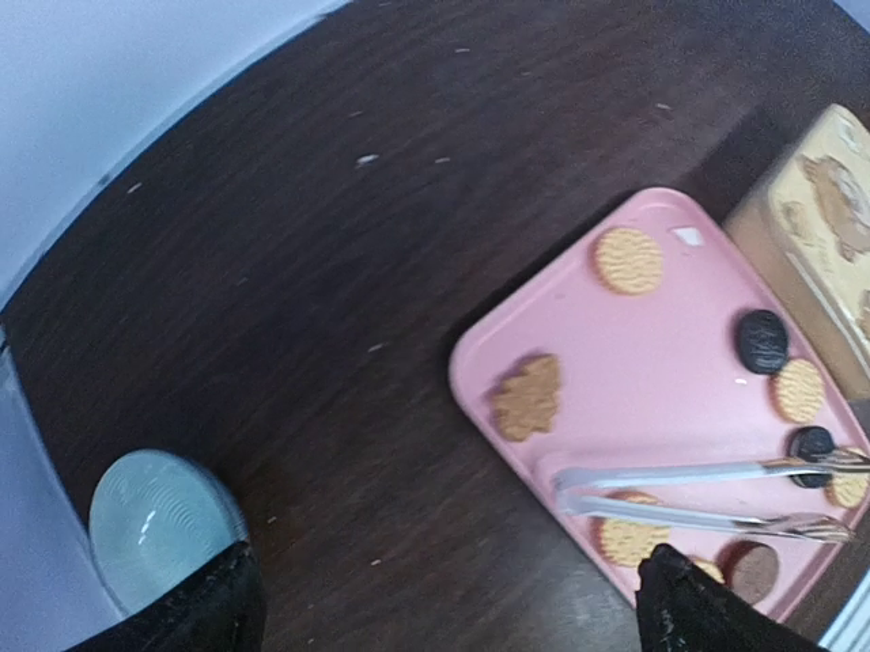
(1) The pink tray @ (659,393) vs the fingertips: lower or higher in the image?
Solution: In the image, the pink tray @ (659,393) appears higher than the fingertips.
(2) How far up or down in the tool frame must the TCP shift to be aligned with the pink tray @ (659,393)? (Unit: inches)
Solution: It's 2.2 in down in the gripper's frame.
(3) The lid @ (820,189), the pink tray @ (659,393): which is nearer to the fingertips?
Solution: the pink tray
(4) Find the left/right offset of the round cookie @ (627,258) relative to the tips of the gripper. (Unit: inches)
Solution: 4.5 in right or so.
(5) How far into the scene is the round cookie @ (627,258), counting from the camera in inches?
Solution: It's about 11.1 in away.
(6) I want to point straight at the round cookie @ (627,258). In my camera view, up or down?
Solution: It's up.
